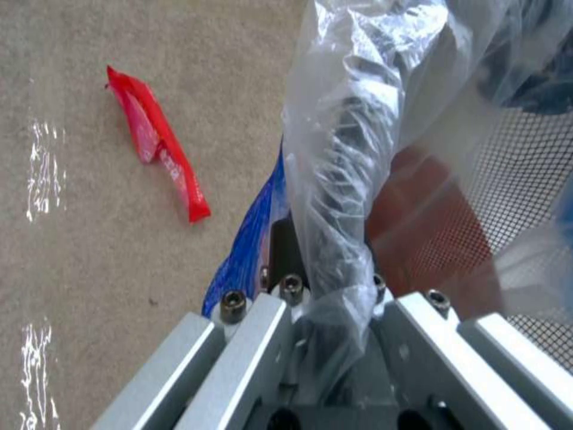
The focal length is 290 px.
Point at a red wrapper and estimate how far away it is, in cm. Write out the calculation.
Location: (154, 139)
Edge pixels: (137, 151), (173, 133)
Span in pixels = sqrt((173 - 137)^2 + (151 - 133)^2) = 40 px
Physical span ≈ 6.1 cm
Distance = focal length * physical span / span in pixels = 290 * 6.1 / 40 = 44.2 cm
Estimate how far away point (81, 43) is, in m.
0.488
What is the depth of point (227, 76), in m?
0.597
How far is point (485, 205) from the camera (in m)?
0.193
